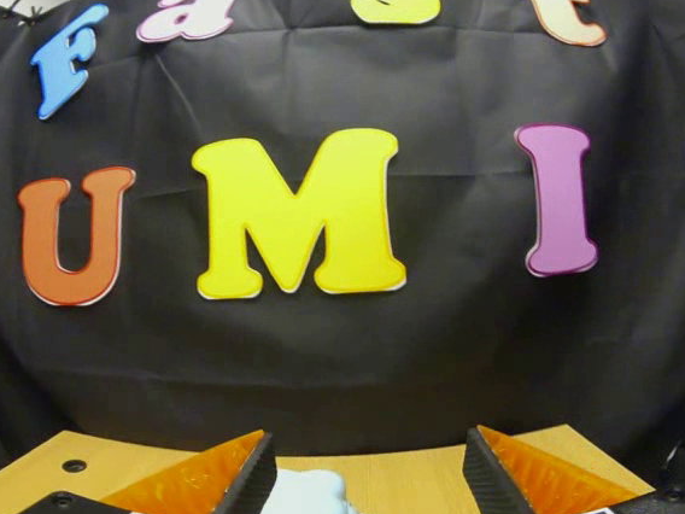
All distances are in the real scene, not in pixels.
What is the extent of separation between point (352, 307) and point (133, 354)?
38.7 centimetres

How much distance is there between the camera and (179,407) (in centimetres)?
57.2

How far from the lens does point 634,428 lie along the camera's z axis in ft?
1.71

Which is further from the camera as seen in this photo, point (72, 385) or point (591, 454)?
point (72, 385)

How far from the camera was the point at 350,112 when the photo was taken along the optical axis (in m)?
0.55

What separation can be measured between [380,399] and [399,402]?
0.03 meters

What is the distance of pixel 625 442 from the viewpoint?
52.6cm

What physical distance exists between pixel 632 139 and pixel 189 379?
0.93 m

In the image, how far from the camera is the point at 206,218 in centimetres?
56.0

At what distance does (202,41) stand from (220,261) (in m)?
0.46

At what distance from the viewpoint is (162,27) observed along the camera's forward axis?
0.57m

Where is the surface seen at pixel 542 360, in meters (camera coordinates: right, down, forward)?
(0.325, 0.192, 0.544)

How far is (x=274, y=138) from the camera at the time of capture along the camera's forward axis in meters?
0.55

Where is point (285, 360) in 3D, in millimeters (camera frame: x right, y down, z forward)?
(-87, 173, 545)

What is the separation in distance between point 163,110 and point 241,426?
0.62m

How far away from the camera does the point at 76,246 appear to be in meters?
0.57

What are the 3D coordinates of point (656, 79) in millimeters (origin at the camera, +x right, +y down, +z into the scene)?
(654, -449, 520)

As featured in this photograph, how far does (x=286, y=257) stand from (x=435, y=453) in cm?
41.8

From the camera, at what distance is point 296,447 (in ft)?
1.85
